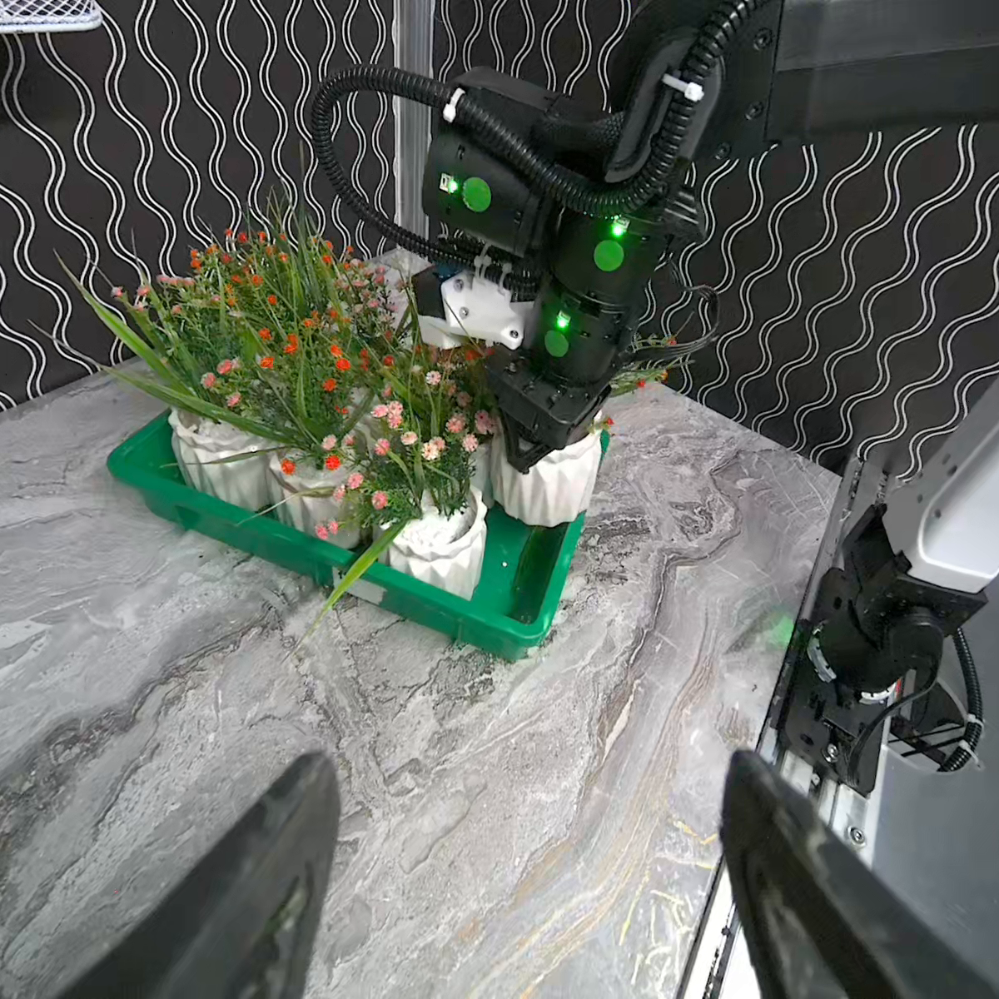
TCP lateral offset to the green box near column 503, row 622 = left: 2.1 centimeters
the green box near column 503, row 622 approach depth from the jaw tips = 25.0 centimeters
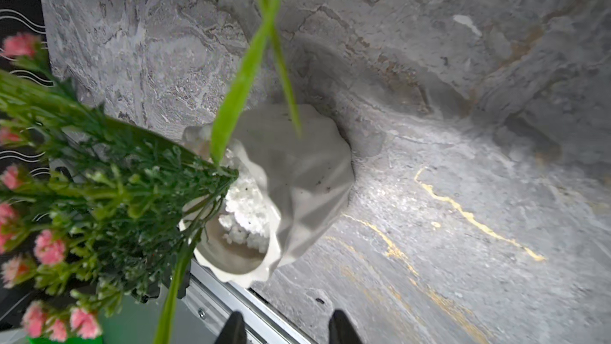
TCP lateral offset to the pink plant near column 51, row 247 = left: 8.0 centimeters
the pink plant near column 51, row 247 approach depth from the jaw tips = 1.1 centimeters
